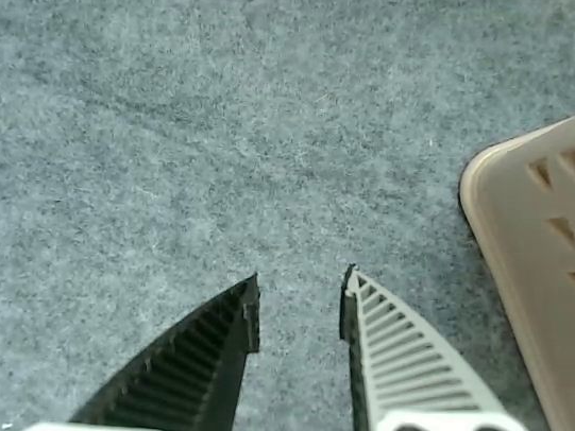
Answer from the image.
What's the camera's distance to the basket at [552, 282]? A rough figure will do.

14 cm

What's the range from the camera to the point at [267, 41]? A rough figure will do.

18 cm

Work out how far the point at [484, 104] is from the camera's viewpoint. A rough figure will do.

18 cm

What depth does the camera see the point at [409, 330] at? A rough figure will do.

10 cm

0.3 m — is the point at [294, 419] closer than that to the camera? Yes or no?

Yes

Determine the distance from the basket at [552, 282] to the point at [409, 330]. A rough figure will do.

6 cm

